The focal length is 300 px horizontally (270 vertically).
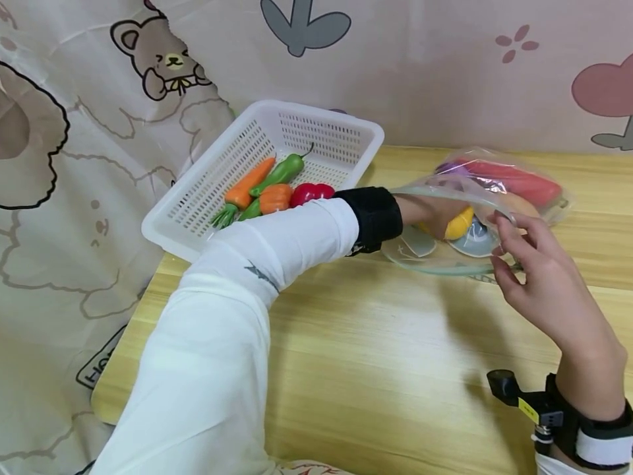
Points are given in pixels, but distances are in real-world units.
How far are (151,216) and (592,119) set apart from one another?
2.264ft

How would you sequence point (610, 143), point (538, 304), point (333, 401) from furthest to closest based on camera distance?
point (610, 143)
point (333, 401)
point (538, 304)

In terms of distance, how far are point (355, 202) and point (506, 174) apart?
0.30 metres

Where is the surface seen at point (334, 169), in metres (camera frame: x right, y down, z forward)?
(0.035, -0.146, 0.580)

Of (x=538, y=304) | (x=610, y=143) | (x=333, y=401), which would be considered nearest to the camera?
(x=538, y=304)

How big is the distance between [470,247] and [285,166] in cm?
36.0

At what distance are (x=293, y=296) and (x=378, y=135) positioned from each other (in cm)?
31.5

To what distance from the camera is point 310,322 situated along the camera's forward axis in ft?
1.50

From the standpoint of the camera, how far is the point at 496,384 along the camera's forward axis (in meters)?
0.30

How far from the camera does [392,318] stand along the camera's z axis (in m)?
0.44

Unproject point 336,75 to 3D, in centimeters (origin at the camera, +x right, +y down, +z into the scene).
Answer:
(3.1, -27.2, 45.5)

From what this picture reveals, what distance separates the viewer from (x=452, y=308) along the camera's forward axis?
1.399 feet

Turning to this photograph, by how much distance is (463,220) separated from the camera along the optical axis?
43.7 cm

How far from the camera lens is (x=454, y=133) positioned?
0.50 m

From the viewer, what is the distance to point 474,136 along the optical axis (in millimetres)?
500

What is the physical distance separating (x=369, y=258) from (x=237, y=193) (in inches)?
10.59

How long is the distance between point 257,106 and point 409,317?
48.4 cm

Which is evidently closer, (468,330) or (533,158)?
(468,330)

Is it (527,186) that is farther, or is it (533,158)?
(533,158)

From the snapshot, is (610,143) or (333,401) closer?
(333,401)

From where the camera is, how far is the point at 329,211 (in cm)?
27.5

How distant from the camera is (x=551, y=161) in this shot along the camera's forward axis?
51.6cm

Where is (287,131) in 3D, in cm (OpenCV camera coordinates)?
(-5.5, -22.9, 59.7)
